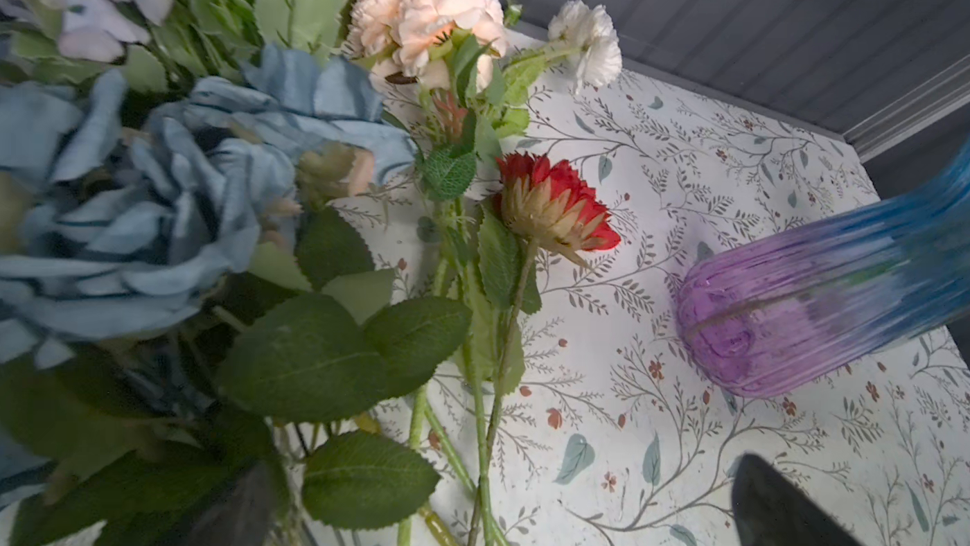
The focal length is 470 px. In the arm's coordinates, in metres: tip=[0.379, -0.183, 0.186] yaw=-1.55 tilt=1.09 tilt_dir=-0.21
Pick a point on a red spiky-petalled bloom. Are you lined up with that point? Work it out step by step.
Red spiky-petalled bloom: pixel (553, 211)
Going straight down, the gripper lands at: (384, 510)
Offset right in the picture ≈ 0.090 m
Offset up in the picture ≈ 0.153 m
Picture right, in the arm's axes = (cos(yaw), sin(yaw)) = (cos(-1.55), sin(-1.55)) = (0.021, -1.000)
Picture up, in the arm's axes = (-sin(yaw), cos(yaw)) = (1.000, 0.021)
Move = offset right × picture right + offset up × picture up = 0.090 × (0.021, -1.000) + 0.153 × (1.000, 0.021) = (0.155, -0.087) m
Goal = tip + move = (0.379, -0.183) + (0.155, -0.087) = (0.534, -0.270) m
Distance to move = √(0.155² + (-0.087)²) = 0.178 m
Lined up (within 0.02 m)? 0.178 ≥ 0.02, so no
